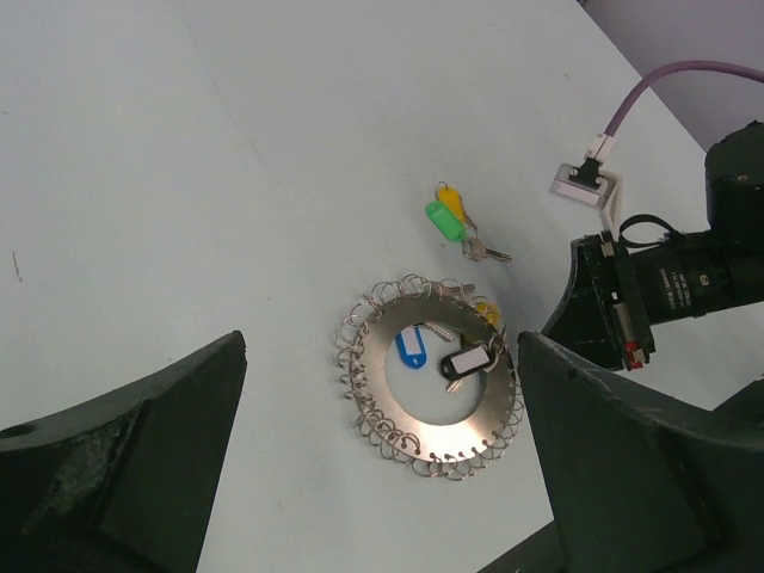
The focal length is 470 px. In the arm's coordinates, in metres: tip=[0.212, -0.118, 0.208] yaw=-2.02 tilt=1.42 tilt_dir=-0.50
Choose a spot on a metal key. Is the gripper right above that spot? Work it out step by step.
Metal key: at (473, 250)
Spot straight below the gripper: (298, 457)
Gap right in the picture ≈ 0.150 m
Gap up in the picture ≈ 0.198 m
Picture right, in the arm's axes = (cos(yaw), sin(yaw)) = (cos(-2.02), sin(-2.02)) = (-0.434, -0.901)
Picture up, in the arm's axes = (-sin(yaw), cos(yaw)) = (0.901, -0.434)
Move = gap right × picture right + gap up × picture up = 0.150 × (-0.434, -0.901) + 0.198 × (0.901, -0.434) = (0.113, -0.221) m
New position = tip + move = (0.212, -0.118) + (0.113, -0.221) = (0.325, -0.339) m
Length of the move = √(0.113² + (-0.221)²) = 0.248 m
Lined up (within 0.02 m)? 0.248 ≥ 0.02, so no
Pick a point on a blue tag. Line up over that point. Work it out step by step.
Blue tag: at (410, 343)
Spot straight below the gripper: (298, 457)
Gap right in the picture ≈ 0.082 m
Gap up in the picture ≈ 0.093 m
Picture right, in the arm's axes = (cos(yaw), sin(yaw)) = (cos(-2.02), sin(-2.02)) = (-0.434, -0.901)
Picture up, in the arm's axes = (-sin(yaw), cos(yaw)) = (0.901, -0.434)
Move = gap right × picture right + gap up × picture up = 0.082 × (-0.434, -0.901) + 0.093 × (0.901, -0.434) = (0.048, -0.114) m
New position = tip + move = (0.212, -0.118) + (0.048, -0.114) = (0.260, -0.232) m
Length of the move = √(0.048² + (-0.114)²) = 0.124 m
Lined up before moving (within 0.02 m)? 0.124 ≥ 0.02, so no
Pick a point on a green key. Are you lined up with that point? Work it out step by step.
Green key: at (442, 215)
Spot straight below the gripper: (298, 457)
Gap right in the picture ≈ 0.119 m
Gap up in the picture ≈ 0.230 m
Picture right, in the arm's axes = (cos(yaw), sin(yaw)) = (cos(-2.02), sin(-2.02)) = (-0.434, -0.901)
Picture up, in the arm's axes = (-sin(yaw), cos(yaw)) = (0.901, -0.434)
Move = gap right × picture right + gap up × picture up = 0.119 × (-0.434, -0.901) + 0.230 × (0.901, -0.434) = (0.156, -0.207) m
New position = tip + move = (0.212, -0.118) + (0.156, -0.207) = (0.368, -0.325) m
Length of the move = √(0.156² + (-0.207)²) = 0.259 m
Lined up (within 0.02 m)? 0.259 ≥ 0.02, so no
